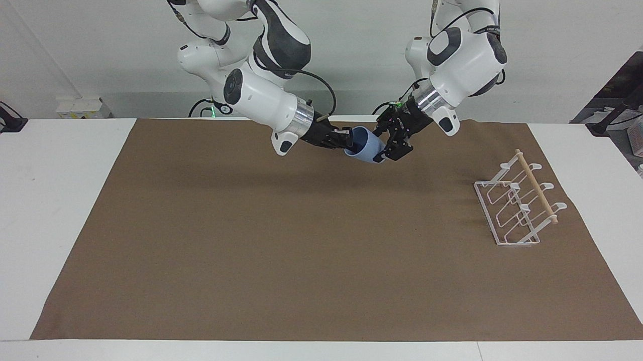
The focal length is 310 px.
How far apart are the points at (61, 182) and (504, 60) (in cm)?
132.9
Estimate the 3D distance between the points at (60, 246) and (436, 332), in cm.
109.0
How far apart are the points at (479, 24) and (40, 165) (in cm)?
144.2
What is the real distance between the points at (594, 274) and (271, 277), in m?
0.940
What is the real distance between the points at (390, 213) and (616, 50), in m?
1.817
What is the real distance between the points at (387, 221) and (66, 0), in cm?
174.0
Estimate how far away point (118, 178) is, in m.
1.059
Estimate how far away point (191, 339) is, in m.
0.777
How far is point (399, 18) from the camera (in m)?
1.546
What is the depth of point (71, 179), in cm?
105.0
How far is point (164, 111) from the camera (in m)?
1.960
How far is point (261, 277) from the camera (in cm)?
87.3
